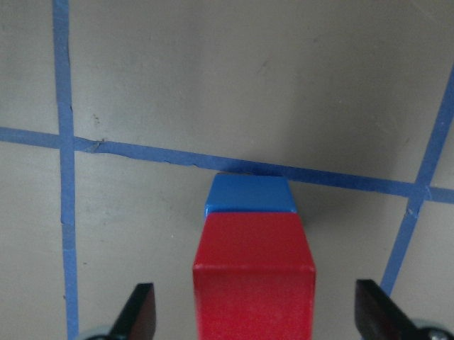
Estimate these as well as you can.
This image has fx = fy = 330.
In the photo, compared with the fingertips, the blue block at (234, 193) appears higher.
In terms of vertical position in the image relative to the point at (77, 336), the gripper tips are further up.
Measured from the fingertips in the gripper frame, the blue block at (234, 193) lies 0.8 cm left, 4.1 cm up and 3.5 cm forward.
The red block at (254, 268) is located 3.4 cm from the end effector's fingertips.
